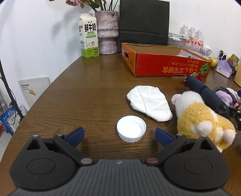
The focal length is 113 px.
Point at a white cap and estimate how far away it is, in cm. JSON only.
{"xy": [131, 128], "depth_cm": 15.1}
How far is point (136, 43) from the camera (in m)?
0.520
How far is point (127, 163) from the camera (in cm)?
5.7
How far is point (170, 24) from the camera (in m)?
0.528
